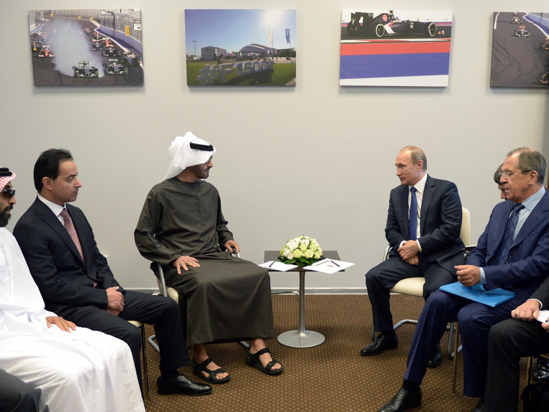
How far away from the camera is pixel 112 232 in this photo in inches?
180

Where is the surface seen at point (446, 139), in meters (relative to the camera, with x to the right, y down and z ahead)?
(1.59, -0.61, 4.48)

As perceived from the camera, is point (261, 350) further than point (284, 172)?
No

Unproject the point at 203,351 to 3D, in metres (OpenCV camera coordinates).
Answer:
(-0.46, 0.95, 3.19)

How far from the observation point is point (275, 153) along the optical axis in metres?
4.50

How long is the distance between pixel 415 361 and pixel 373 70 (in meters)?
2.67

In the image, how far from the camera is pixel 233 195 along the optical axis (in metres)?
4.56

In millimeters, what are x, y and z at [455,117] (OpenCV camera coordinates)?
(1655, -809, 4445)

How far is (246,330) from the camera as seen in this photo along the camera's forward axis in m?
3.27

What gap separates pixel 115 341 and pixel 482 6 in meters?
4.06

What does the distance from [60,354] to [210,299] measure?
1.15 m

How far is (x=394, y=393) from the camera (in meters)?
2.90

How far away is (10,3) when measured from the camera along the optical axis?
167 inches

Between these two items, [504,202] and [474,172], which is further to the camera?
[474,172]

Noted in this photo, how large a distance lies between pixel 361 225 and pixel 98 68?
2.77m

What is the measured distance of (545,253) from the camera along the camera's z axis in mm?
2624

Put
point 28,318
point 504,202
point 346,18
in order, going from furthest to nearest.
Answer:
1. point 346,18
2. point 504,202
3. point 28,318

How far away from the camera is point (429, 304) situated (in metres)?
2.78

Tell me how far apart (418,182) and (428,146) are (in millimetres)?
1029

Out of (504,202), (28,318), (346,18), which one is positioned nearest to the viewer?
(28,318)

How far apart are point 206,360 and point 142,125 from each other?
2283mm

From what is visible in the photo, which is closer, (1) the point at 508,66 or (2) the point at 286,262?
(2) the point at 286,262

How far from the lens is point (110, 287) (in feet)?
9.49
